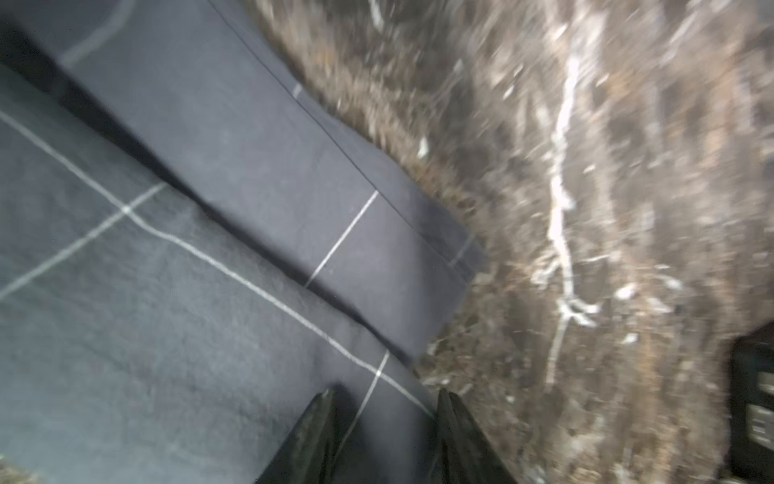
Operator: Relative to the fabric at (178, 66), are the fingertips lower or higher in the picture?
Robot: lower
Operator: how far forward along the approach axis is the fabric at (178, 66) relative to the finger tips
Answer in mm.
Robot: 43 mm
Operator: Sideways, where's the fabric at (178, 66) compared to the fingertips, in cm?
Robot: left: 6.9 cm
